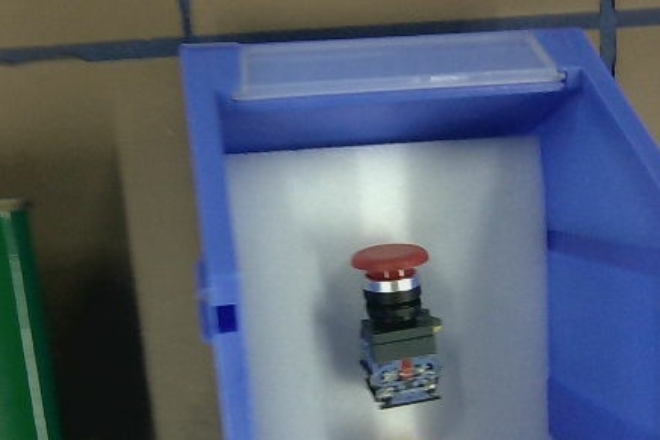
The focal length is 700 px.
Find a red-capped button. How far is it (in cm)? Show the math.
Position in the image: (392, 261)
Edge pixels: (351, 262), (422, 262)
Apparent size = 422 - 351 = 71 px
True size ≈ 3.5 cm
Distance from the camera = focal length × true size / apparent size = 700 × 3.5 / 71 = 34.5 cm
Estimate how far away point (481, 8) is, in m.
0.392
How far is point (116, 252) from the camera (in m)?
0.381
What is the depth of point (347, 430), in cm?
37.9
